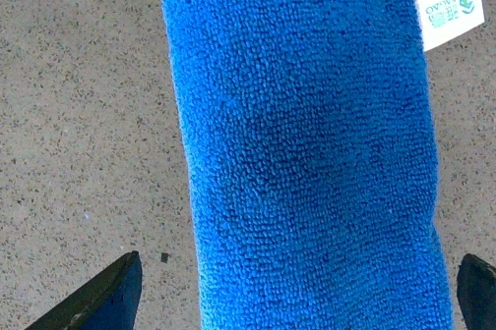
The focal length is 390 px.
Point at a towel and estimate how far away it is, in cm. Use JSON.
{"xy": [298, 67], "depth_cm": 12.3}
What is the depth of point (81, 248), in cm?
29.2
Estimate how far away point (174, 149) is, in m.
0.290
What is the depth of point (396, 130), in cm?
14.3
